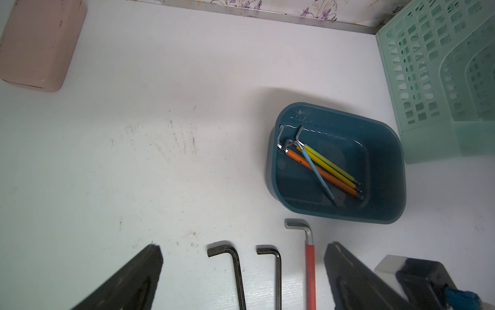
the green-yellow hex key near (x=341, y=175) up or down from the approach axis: down
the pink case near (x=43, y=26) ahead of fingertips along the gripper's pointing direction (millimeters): 247
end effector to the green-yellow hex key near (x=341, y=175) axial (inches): 8.5
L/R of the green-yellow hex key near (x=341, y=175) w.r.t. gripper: right
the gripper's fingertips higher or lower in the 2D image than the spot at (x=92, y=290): higher
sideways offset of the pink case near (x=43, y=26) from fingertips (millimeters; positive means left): 298
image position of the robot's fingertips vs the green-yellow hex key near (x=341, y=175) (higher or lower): lower
